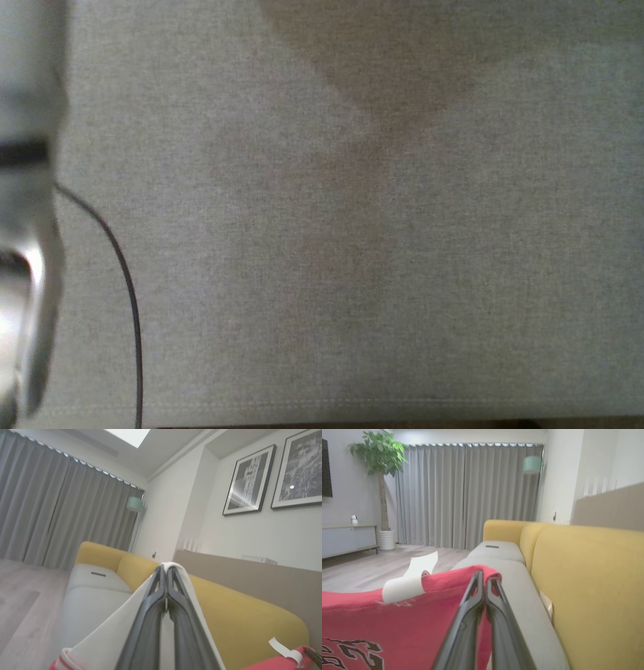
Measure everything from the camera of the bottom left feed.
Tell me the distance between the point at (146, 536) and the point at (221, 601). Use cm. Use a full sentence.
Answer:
The straight-line distance between the point at (146, 536) and the point at (221, 601) is 215.1 centimeters.
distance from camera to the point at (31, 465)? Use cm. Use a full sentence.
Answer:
From the viewpoint of this photo, the point at (31, 465) is 282.7 centimeters away.
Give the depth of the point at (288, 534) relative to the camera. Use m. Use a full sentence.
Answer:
The point at (288, 534) appears at a camera distance of 1.133 meters.
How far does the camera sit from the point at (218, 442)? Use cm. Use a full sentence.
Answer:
In camera coordinates, the point at (218, 442) has a depth of 183.4 centimeters.
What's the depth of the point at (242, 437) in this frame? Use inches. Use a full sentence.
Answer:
The camera is separated from the point at (242, 437) by 65.1 inches.
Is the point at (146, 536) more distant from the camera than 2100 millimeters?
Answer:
Yes.
